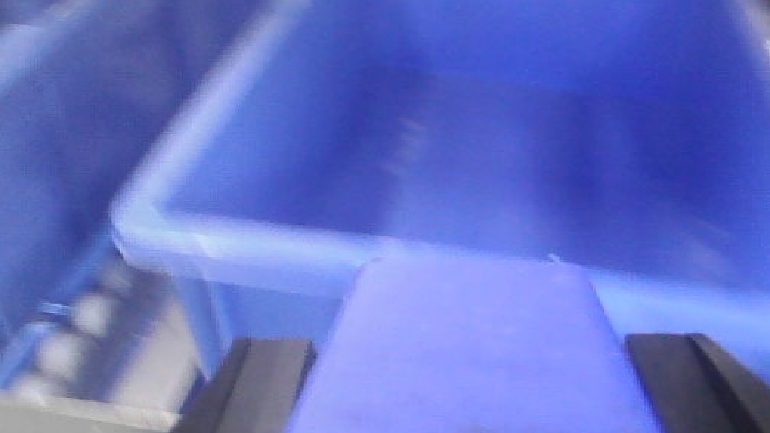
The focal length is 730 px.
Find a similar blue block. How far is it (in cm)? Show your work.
Pixel: (476, 404)
Edges: (296, 410), (651, 410)
Apparent size = 651 - 296 = 355 px
True size ~ 3.8 cm
Distance from the camera = focal length * true size / apparent size = 730 * 3.8 / 355 = 7.8 cm
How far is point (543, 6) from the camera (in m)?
0.722
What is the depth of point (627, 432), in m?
0.075
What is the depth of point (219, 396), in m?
0.092
